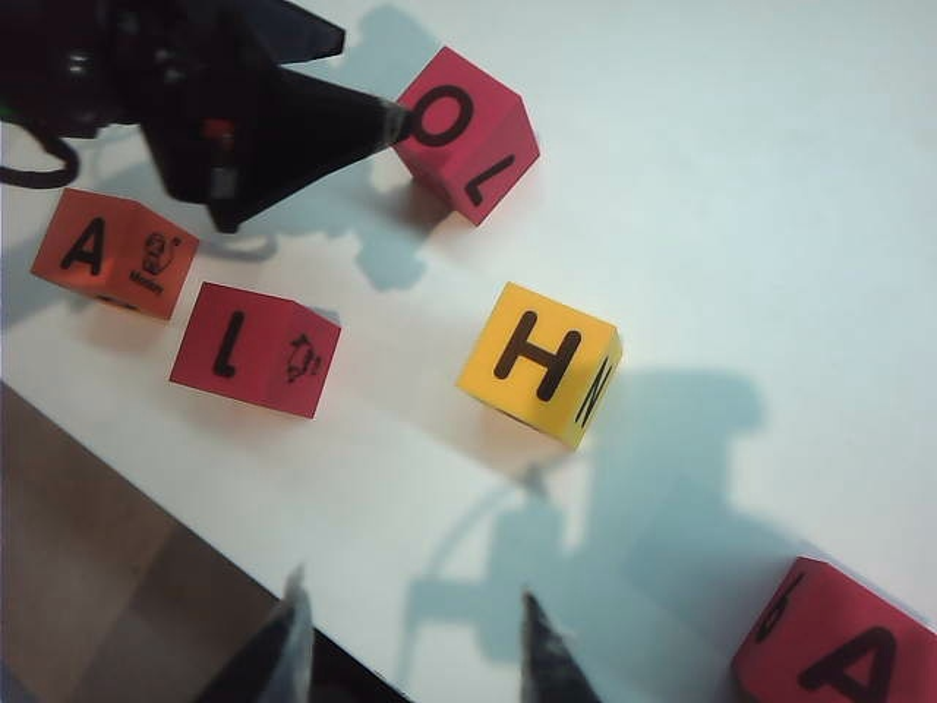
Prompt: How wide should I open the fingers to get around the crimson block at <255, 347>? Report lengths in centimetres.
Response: 4.9 centimetres.

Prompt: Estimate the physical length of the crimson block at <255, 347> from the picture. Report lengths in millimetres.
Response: 69 millimetres.

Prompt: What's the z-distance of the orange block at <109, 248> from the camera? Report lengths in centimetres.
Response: 34.0 centimetres.

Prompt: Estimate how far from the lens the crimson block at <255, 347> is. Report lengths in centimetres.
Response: 30.4 centimetres.

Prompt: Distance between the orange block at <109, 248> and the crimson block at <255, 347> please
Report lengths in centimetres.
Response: 10.6 centimetres.

